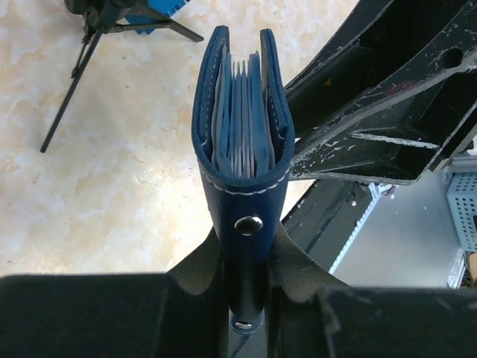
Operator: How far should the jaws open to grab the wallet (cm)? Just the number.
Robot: 2.4
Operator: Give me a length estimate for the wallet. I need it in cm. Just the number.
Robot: 7.5
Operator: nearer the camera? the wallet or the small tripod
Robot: wallet
